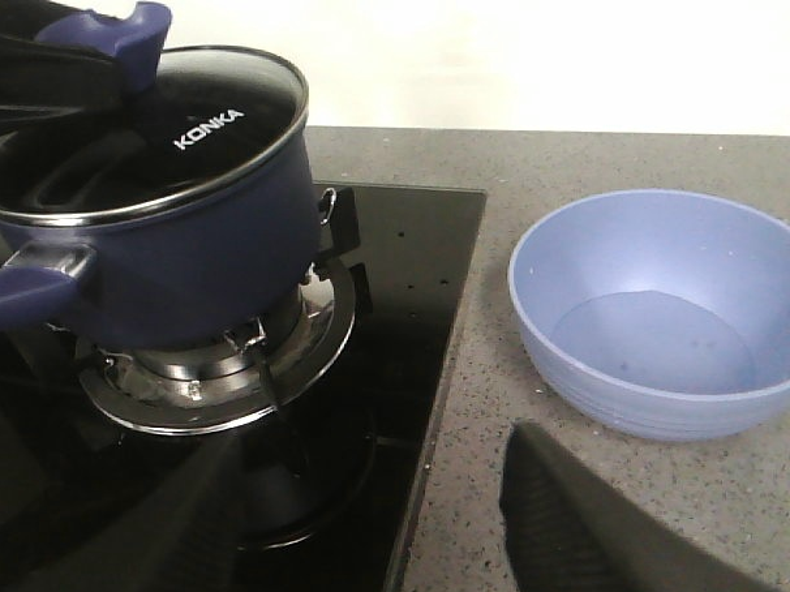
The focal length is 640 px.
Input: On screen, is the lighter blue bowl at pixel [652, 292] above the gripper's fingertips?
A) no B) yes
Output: B) yes
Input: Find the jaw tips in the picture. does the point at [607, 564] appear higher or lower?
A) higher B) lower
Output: B) lower
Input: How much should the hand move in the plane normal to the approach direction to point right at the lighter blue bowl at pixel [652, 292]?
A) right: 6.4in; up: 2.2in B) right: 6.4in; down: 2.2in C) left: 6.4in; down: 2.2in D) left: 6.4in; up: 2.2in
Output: B) right: 6.4in; down: 2.2in
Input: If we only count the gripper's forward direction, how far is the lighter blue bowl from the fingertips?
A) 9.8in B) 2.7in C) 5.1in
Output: A) 9.8in
